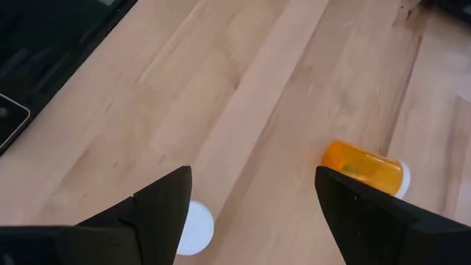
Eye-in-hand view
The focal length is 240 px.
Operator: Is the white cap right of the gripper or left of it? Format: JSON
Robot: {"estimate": "left"}
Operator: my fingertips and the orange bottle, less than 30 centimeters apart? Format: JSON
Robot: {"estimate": true}
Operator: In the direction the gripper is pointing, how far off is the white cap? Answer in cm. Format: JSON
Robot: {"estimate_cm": 2.5}
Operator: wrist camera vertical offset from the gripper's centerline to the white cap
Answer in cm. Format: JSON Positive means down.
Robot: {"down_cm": 5.4}
